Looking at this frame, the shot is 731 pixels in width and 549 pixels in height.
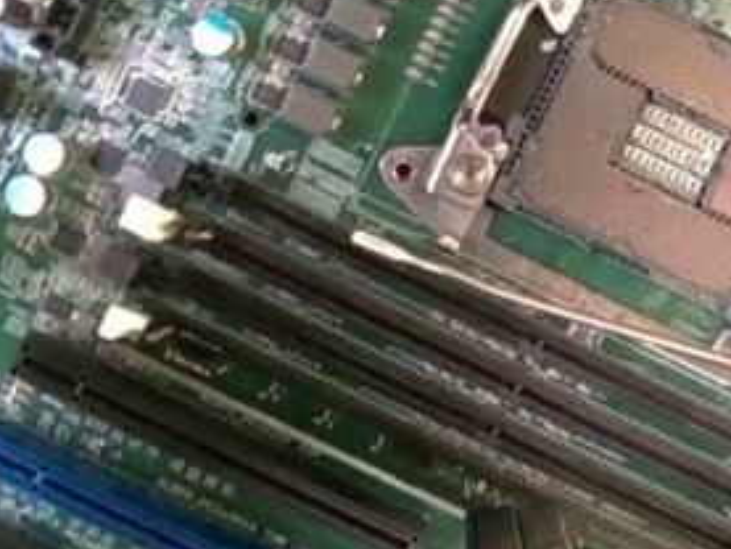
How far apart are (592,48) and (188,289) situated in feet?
0.31

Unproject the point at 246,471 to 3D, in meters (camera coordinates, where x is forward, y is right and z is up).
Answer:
(0.212, -0.024, -0.039)

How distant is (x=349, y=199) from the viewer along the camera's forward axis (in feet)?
0.70

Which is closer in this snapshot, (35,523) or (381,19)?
(381,19)

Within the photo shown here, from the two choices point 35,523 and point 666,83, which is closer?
point 666,83

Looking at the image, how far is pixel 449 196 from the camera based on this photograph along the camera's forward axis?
0.21m

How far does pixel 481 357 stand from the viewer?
212 millimetres

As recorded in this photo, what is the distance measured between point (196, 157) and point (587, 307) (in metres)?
0.09

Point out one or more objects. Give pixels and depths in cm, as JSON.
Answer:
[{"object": "open CPU socket", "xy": [666, 128], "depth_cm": 20.7}]

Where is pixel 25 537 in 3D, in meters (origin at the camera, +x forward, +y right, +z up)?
(0.224, -0.071, -0.055)

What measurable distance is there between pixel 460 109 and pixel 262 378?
6.8 centimetres

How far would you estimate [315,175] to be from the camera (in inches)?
8.45

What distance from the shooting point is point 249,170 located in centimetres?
21.5

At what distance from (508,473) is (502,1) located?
9.7 cm

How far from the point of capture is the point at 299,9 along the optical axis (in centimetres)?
21.1

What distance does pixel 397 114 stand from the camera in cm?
21.1

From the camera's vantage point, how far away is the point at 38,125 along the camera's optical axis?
218mm
